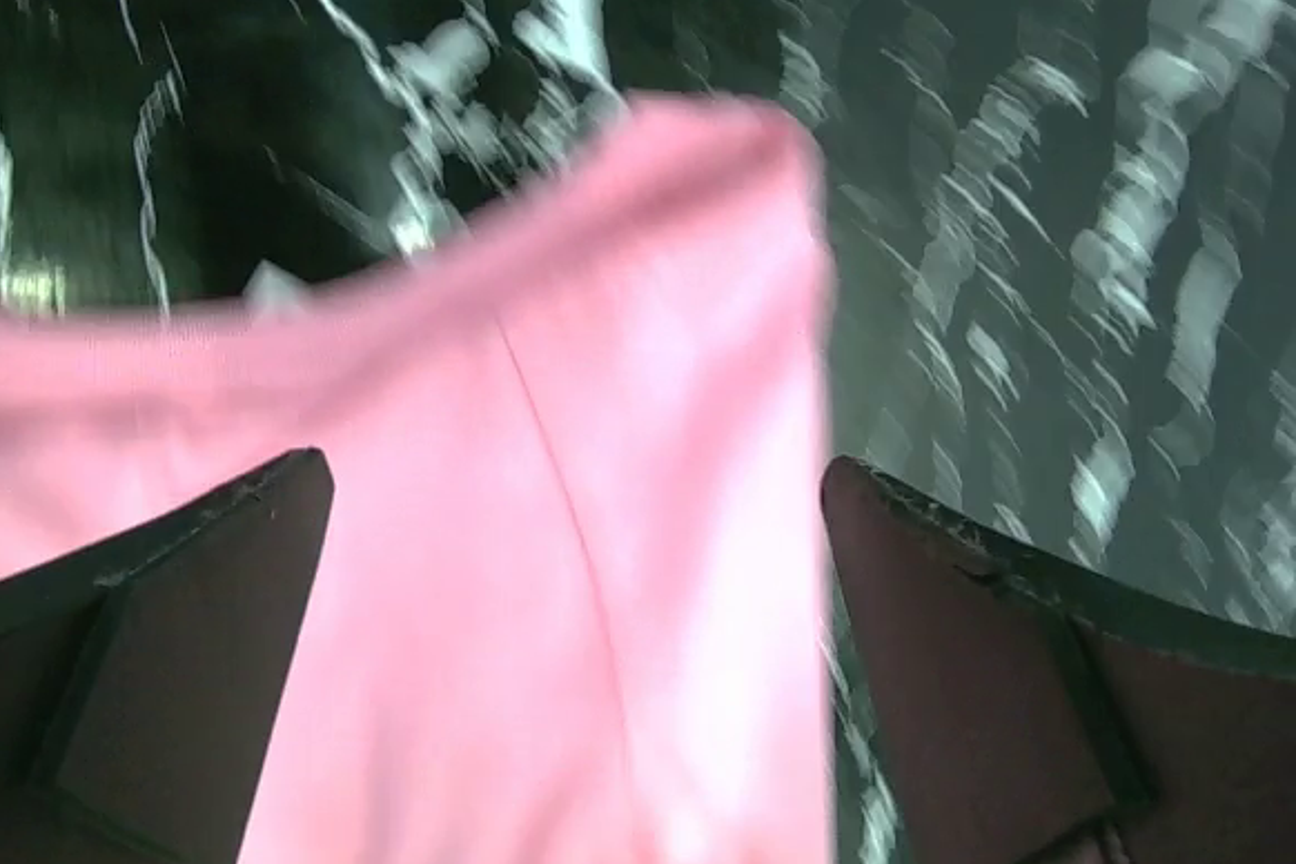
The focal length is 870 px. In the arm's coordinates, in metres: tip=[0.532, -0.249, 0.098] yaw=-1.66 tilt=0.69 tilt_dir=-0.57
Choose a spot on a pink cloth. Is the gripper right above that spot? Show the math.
Pink cloth: at (555, 682)
Going straight down, the gripper lands at: (475, 365)
Gap right in the image ≈ 0.023 m
Gap up in the image ≈ -0.098 m
Image right, in the arm's axes = (cos(yaw), sin(yaw)) = (cos(-1.66), sin(-1.66)) = (-0.089, -0.996)
Image up, in the arm's axes = (-sin(yaw), cos(yaw)) = (0.996, -0.089)
Move = gap right × image right + gap up × image up = 0.023 × (-0.089, -0.996) + (-0.098) × (0.996, -0.089) = (-0.100, -0.014) m
New position = tip + move = (0.532, -0.249) + (-0.100, -0.014) = (0.432, -0.263) m
Length of the move = √((-0.100)² + (-0.014)²) = 0.101 m
Lined up (within 0.02 m)? 0.101 ≥ 0.02, so no
